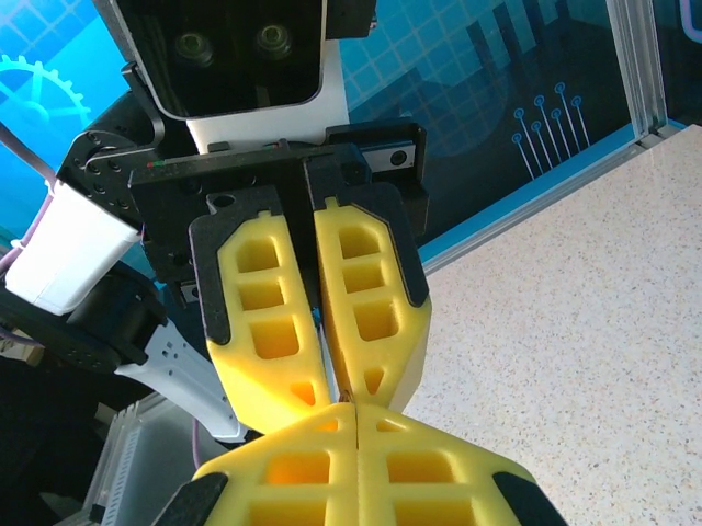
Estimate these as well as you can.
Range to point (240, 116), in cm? 13.8cm.
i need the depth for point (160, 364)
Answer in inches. 17.9in.
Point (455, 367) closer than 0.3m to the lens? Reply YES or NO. NO.
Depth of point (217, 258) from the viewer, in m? 0.112m.
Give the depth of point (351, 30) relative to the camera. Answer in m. 0.112m.
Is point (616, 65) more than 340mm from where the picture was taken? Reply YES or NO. YES.
